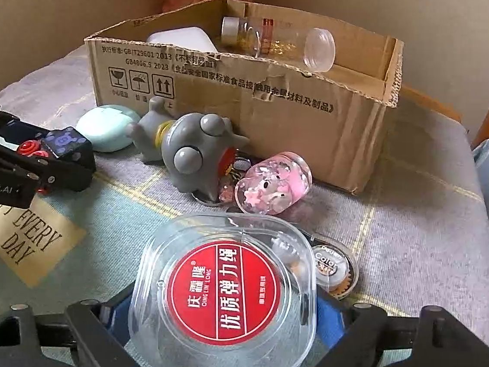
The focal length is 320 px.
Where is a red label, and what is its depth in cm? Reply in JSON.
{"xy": [222, 290], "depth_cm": 11.3}
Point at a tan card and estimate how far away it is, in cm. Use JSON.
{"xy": [33, 239], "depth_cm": 18.6}
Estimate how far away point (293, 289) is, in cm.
11.6
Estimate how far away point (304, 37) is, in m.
0.328
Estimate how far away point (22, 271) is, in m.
0.169
